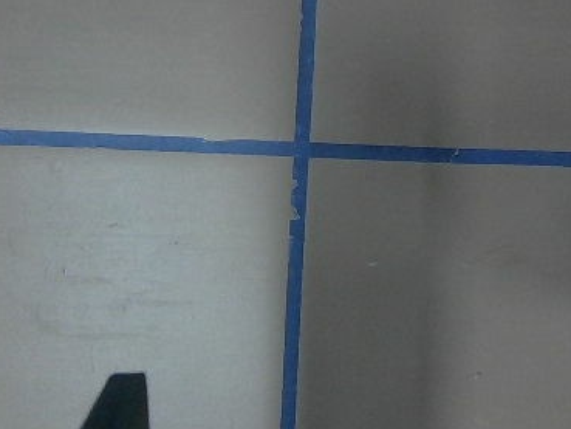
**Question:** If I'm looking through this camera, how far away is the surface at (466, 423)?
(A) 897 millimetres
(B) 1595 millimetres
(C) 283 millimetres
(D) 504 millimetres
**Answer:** D

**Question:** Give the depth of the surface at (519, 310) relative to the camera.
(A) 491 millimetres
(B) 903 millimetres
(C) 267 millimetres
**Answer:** A

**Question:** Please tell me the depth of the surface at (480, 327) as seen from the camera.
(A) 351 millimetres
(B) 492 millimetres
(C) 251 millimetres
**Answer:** B

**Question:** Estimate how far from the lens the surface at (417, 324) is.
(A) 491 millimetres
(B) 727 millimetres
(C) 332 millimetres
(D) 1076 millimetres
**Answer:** A

